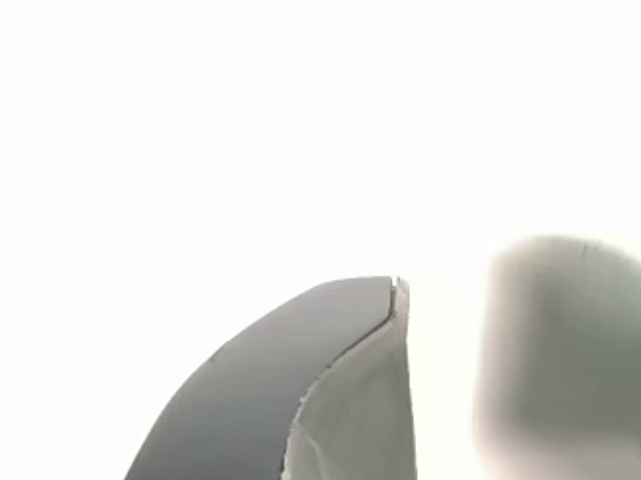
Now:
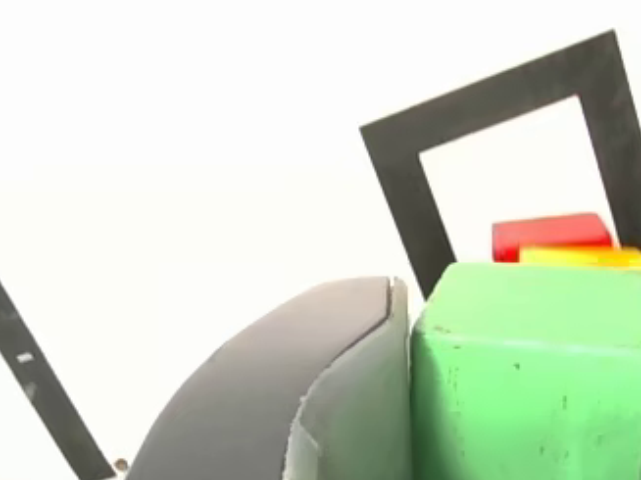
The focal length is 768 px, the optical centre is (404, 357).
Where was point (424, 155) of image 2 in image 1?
out of view
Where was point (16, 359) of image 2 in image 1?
out of view
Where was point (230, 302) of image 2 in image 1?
out of view
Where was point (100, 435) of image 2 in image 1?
out of view
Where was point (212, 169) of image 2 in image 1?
out of view
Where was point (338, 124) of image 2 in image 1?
out of view
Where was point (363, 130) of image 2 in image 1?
out of view
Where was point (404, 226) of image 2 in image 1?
out of view
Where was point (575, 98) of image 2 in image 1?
out of view
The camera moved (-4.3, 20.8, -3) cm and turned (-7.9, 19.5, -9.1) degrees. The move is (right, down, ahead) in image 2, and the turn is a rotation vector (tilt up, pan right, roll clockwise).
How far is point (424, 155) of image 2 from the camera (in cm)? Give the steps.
In image 1: out of view, so can't triangulate
Depth by eye ≈ 28.8 cm
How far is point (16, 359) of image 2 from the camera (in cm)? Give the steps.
In image 1: out of view, so can't triangulate
Depth by eye ≈ 34.2 cm
